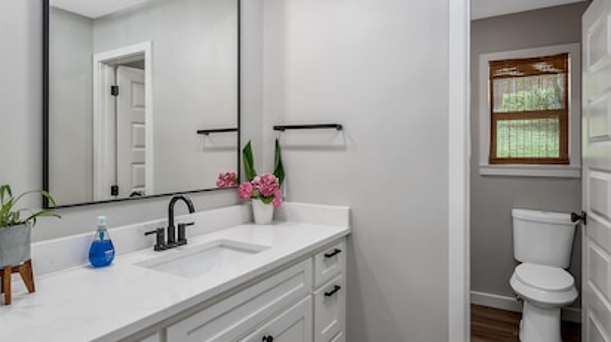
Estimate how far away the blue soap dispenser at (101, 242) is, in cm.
131.3
